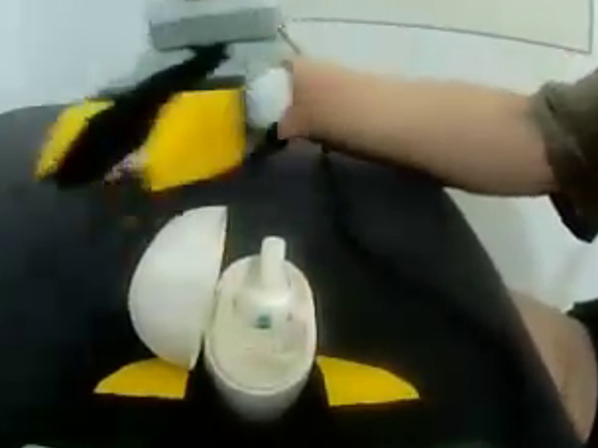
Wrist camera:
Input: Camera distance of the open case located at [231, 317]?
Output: ~102 millimeters
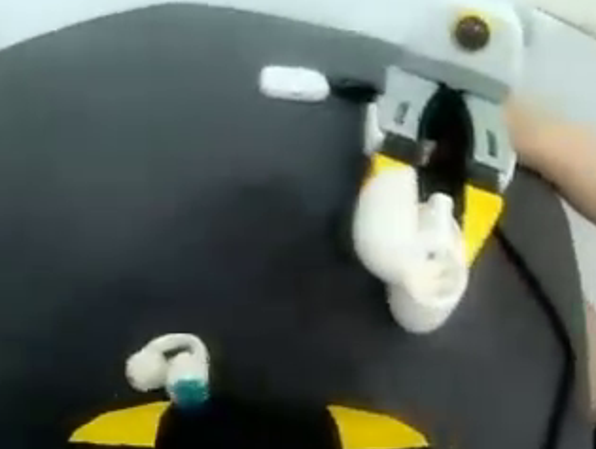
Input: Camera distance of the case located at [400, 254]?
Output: ~139 millimeters
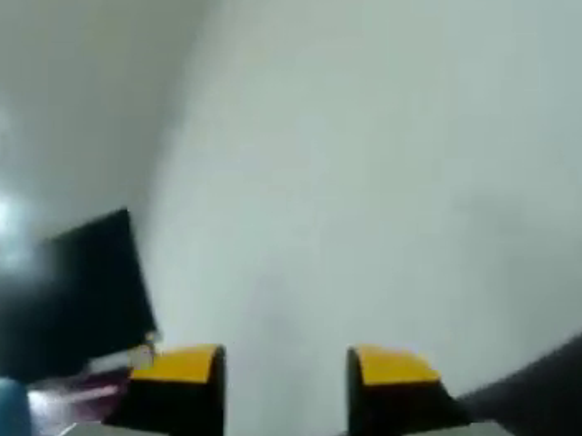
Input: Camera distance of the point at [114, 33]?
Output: ~1406 millimeters
